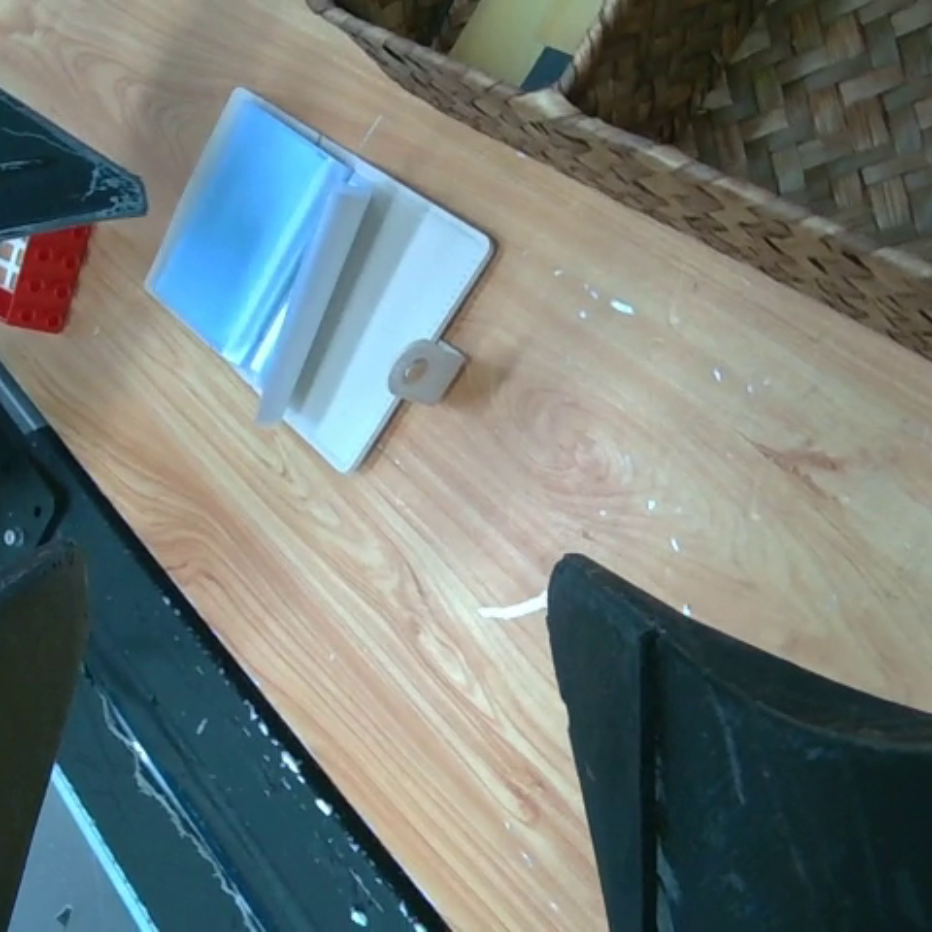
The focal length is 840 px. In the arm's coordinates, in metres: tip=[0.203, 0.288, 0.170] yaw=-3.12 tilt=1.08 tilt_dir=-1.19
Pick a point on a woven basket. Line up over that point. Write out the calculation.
Woven basket: at (915, 150)
Where the gripper would land: (597, 550)
Error right in the picture ≈ 0.095 m
Error up in the picture ≈ 0.111 m
Picture right, in the arm's axes = (cos(yaw), sin(yaw)) = (cos(-3.12), sin(-3.12)) = (-1.000, -0.022)
Picture up, in the arm's axes = (-sin(yaw), cos(yaw)) = (0.022, -1.000)
Move = error right · picture right + error up · picture up = 0.095 · (-1.000, -0.022) + 0.111 · (0.022, -1.000) = (-0.093, -0.113) m
New position = tip + move = (0.203, 0.288) + (-0.093, -0.113) = (0.110, 0.175) m
Length of the move = √((-0.093)² + (-0.113)²) = 0.146 m
Lined up to begin with (within 0.02 m)? 0.146 ≥ 0.02, so no
